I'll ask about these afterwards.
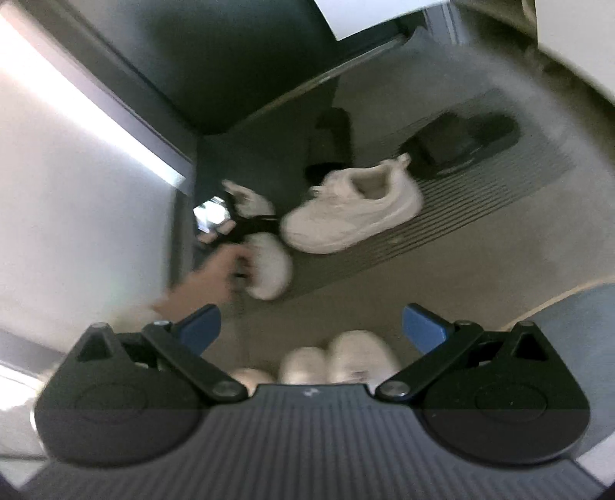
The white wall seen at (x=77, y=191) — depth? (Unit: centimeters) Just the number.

54.1

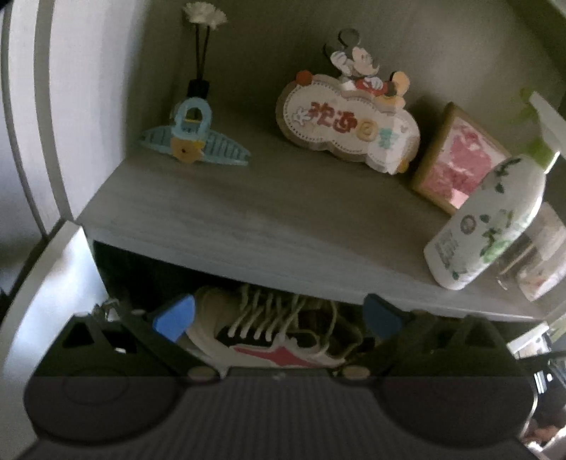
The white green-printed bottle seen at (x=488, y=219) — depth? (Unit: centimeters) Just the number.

18.8

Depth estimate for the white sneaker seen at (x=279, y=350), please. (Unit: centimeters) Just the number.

30.2

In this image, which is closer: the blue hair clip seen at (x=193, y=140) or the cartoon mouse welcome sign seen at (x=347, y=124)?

blue hair clip

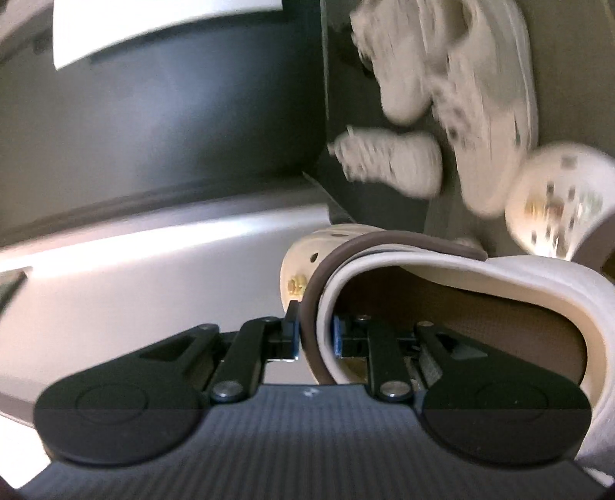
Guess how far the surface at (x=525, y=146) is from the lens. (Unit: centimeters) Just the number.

21.9

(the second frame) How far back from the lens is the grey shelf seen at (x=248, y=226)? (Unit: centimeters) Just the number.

21.0

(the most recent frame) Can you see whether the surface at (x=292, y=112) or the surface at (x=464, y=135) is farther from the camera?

surface at (x=292, y=112)

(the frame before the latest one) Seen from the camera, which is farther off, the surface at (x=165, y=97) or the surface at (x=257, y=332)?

surface at (x=257, y=332)

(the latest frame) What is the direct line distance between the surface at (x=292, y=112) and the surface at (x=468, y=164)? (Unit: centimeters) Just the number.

85.1

